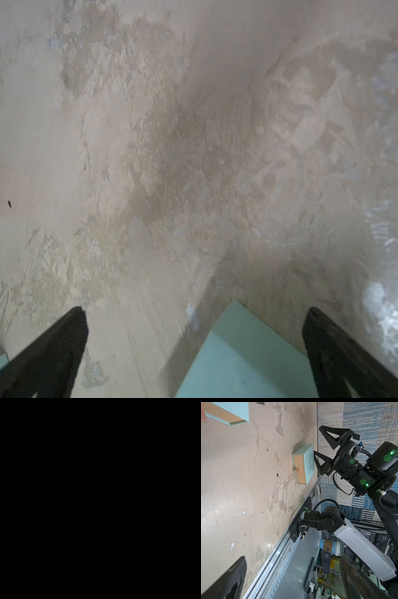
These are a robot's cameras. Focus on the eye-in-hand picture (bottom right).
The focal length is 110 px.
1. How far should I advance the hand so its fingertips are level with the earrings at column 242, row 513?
3.6 inches from the fingertips.
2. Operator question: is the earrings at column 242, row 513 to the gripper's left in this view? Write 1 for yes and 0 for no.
1
